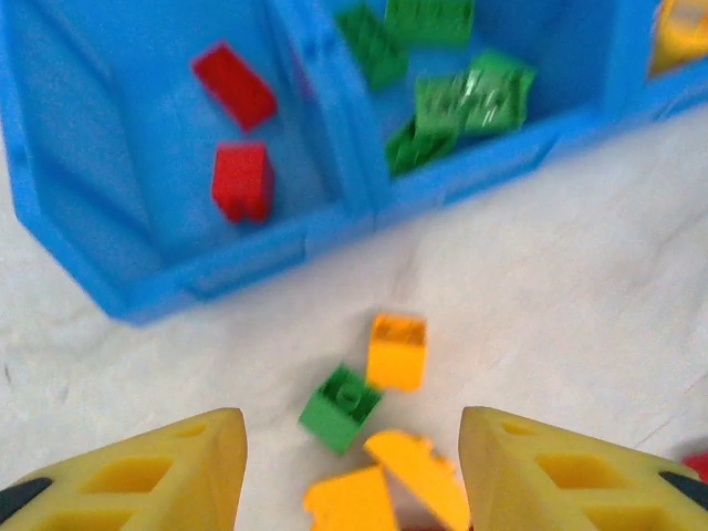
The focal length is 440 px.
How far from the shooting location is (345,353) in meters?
0.268

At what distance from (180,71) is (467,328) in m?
0.291

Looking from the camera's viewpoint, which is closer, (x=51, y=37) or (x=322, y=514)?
(x=322, y=514)

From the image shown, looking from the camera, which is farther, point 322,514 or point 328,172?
point 328,172

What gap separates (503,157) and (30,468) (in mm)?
335

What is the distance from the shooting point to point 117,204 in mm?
265

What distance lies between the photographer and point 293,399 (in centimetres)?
26.2

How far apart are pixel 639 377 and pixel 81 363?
344 mm

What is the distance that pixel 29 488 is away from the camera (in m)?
0.060

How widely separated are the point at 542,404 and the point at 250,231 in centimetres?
21.2

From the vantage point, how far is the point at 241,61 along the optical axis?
313 mm

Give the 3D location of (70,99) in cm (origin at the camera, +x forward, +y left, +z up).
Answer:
(25.8, 16.7, 10.1)

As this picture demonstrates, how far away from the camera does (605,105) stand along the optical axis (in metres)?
0.243

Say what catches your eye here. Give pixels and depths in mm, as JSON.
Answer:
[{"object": "blue tray", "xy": [254, 250], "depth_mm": 235}]

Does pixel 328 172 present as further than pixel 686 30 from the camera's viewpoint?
No

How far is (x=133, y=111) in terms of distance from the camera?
1.090 ft

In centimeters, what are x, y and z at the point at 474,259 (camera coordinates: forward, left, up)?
(28.2, -8.2, 0.5)

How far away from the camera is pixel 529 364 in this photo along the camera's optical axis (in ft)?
0.851
